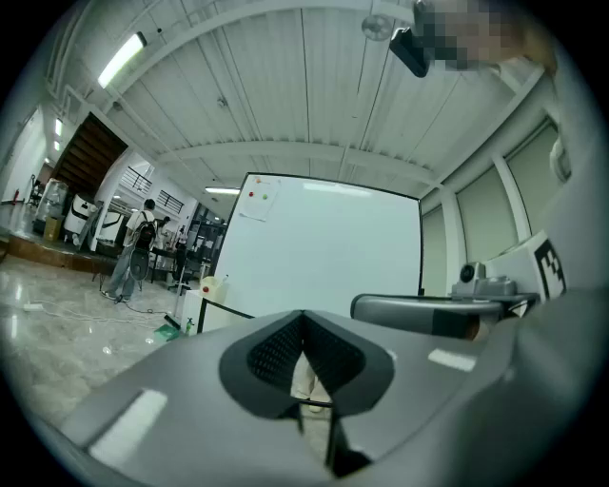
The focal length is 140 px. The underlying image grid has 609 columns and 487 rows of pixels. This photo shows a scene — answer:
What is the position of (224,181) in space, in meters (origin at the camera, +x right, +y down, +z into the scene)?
(-1.801, -1.376, 2.843)

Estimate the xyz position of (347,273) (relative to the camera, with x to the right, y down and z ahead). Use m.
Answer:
(0.210, 0.151, 0.668)

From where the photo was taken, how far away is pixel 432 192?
172.8 cm

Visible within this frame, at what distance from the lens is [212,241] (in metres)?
4.05

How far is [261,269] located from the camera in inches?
27.73

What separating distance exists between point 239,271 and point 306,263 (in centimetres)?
35.9

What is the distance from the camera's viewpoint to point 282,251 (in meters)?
0.71

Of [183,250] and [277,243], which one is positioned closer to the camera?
[277,243]

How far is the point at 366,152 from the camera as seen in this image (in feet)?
5.21

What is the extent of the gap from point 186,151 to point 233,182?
1.15m

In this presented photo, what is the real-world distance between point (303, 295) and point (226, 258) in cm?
45.8

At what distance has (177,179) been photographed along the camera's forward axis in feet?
8.86

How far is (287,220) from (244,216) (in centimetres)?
26.0

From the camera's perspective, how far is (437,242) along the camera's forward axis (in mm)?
1851

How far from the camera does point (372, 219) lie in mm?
707

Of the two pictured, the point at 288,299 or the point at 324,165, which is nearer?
the point at 288,299

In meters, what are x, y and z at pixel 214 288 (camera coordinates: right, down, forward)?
(-0.440, 0.229, 0.620)

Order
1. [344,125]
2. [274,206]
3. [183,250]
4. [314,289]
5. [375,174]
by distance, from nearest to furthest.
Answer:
[314,289] < [274,206] < [344,125] < [375,174] < [183,250]

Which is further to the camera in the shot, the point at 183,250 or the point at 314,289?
the point at 183,250

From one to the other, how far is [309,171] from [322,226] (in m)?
1.84

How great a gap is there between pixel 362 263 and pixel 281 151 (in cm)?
173.6

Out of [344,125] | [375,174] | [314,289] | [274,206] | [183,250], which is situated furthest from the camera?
[183,250]

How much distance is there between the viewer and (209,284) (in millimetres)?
621
